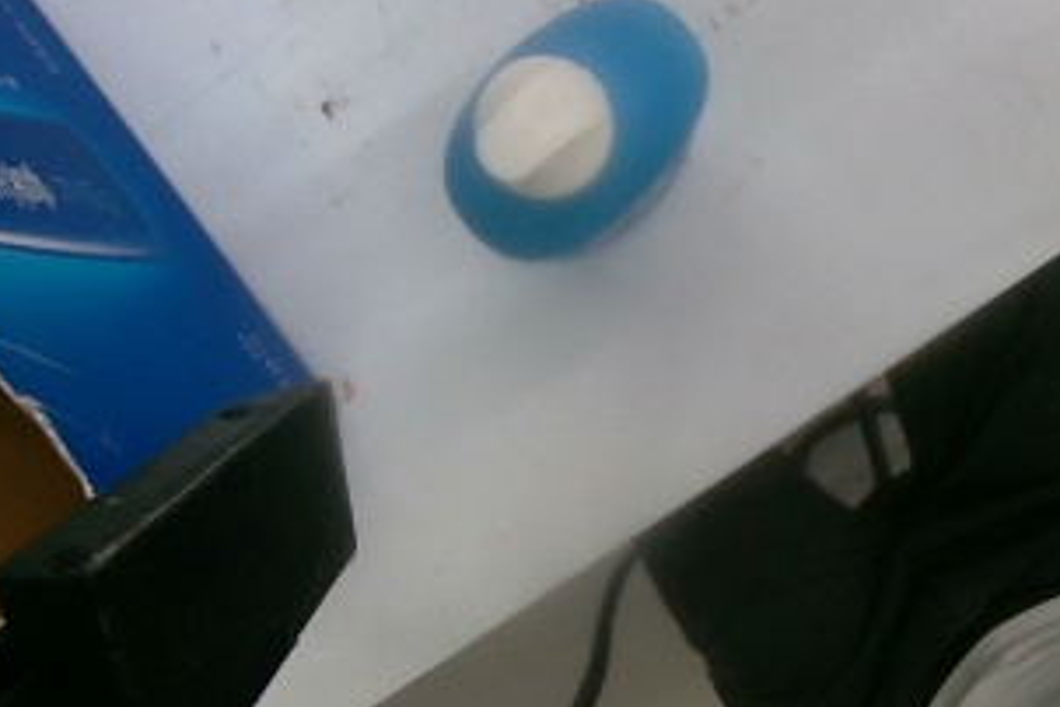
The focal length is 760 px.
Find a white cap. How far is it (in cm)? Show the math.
Pixel: (543, 110)
Opposite edges: (545, 57), (545, 197)
Span in pixels = 197 - 57 = 140 px
Actual span ~ 3.3 cm
Depth = focal length * actual span / span in pixels = 760 * 3.3 / 140 = 17.9 cm
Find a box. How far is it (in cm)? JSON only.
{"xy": [89, 330], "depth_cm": 25.6}
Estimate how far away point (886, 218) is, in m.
0.365
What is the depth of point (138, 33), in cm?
35.0
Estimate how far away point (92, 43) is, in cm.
35.1
